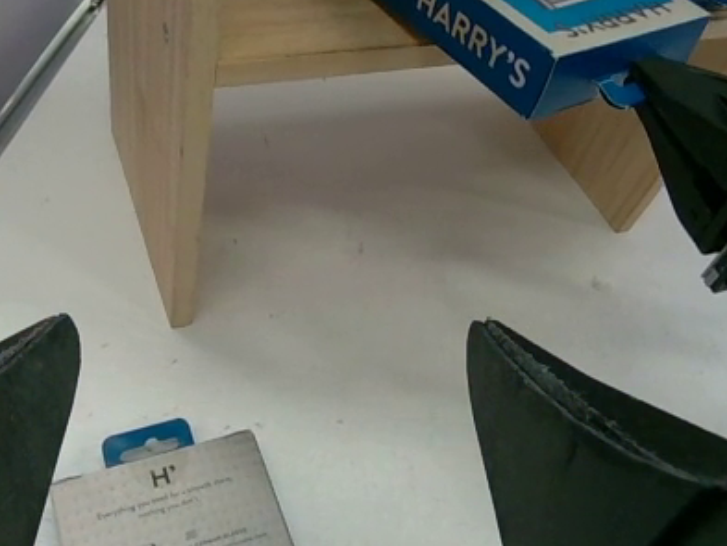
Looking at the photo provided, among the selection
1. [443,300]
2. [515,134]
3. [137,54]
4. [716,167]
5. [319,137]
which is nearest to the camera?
[716,167]

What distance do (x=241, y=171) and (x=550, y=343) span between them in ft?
0.889

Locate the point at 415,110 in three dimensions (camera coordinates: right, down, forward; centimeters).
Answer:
(4.7, -15.1, 67.7)

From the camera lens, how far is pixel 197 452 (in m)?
0.393

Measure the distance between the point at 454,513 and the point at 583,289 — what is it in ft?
0.735

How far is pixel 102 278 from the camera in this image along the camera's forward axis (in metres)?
0.487

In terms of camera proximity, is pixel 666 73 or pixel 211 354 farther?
pixel 211 354

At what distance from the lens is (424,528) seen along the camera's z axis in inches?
17.13

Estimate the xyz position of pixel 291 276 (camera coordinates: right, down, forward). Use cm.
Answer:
(-5.3, 0.2, 52.6)

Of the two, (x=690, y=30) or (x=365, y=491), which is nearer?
(x=690, y=30)

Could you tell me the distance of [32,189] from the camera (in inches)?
20.42

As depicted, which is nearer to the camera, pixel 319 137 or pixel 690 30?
pixel 690 30

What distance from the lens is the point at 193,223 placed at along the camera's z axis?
15.81 inches

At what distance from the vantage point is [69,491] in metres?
0.364

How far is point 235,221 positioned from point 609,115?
1.049ft

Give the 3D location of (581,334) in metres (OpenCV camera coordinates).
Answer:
(0.161, 0.045, 0.556)

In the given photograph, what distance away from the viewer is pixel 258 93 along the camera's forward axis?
0.644 m

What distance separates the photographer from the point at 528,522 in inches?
4.53

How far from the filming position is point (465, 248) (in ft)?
1.911

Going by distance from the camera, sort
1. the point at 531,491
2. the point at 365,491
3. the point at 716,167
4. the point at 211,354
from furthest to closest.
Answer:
the point at 211,354 > the point at 365,491 > the point at 716,167 > the point at 531,491

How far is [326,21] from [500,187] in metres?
0.312

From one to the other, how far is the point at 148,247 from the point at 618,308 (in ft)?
1.175

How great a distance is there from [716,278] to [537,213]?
1.036 ft
